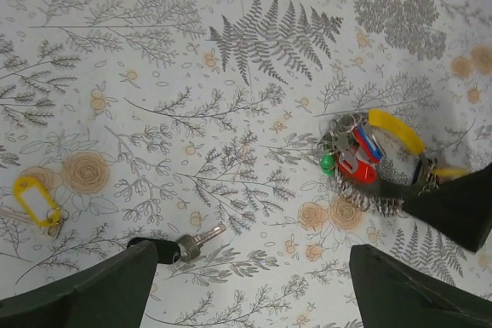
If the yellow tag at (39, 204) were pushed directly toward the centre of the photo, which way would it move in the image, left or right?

Right.

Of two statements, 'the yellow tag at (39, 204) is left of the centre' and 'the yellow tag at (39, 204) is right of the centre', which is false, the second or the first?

The second.

